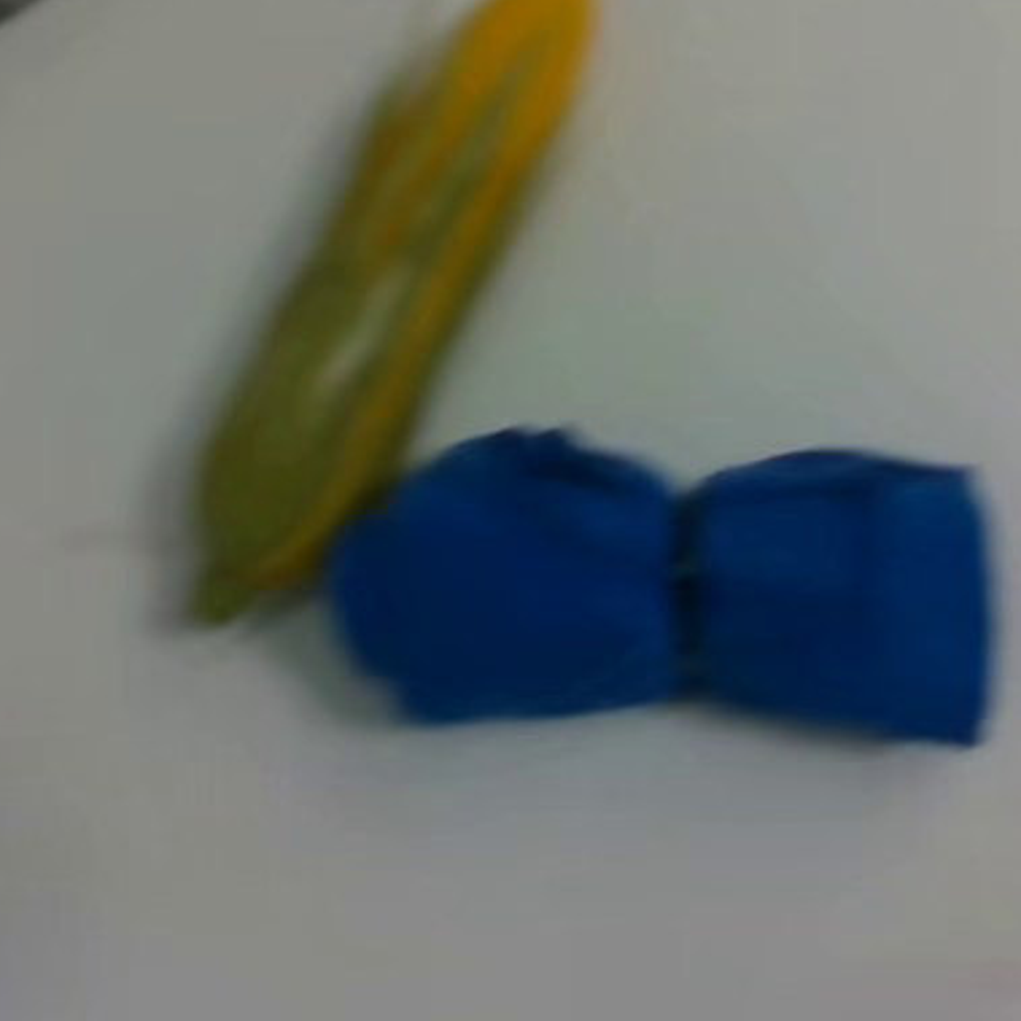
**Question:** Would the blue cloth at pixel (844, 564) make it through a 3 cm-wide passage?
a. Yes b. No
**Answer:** b

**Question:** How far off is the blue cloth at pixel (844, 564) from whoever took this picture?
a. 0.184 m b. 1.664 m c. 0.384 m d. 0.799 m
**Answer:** c

